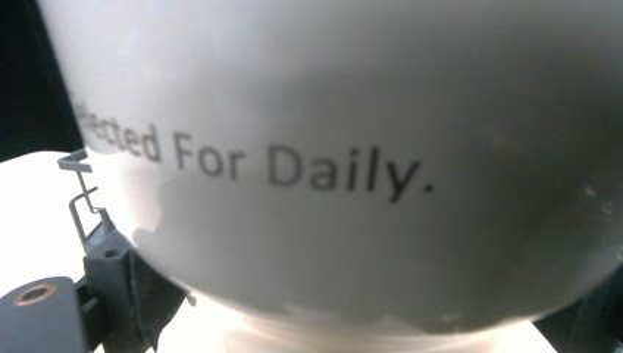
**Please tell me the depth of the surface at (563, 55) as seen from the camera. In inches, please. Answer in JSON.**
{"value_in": 1.6}

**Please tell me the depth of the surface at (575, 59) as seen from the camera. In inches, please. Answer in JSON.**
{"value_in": 1.6}

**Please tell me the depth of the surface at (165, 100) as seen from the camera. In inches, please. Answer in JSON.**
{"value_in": 1.9}

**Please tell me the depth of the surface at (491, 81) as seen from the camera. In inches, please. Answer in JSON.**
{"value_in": 1.6}

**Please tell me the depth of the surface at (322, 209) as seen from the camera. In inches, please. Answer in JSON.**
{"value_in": 1.9}

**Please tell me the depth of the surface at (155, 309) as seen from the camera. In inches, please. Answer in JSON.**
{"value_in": 3.4}

